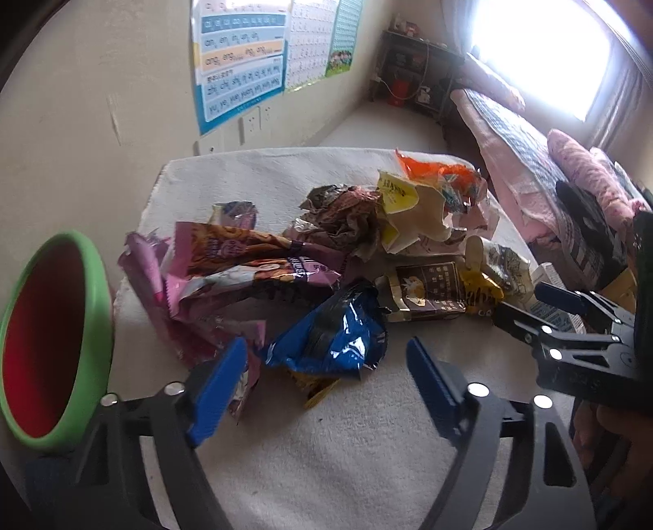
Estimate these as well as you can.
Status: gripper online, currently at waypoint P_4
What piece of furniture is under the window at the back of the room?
Bed
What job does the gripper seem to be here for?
Picking up crumpled wrappers
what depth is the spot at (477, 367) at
Around 19.2 cm
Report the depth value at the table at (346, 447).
Around 14.8 cm
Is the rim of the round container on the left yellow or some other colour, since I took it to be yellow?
Green
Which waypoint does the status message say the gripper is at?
Waypoint P_4
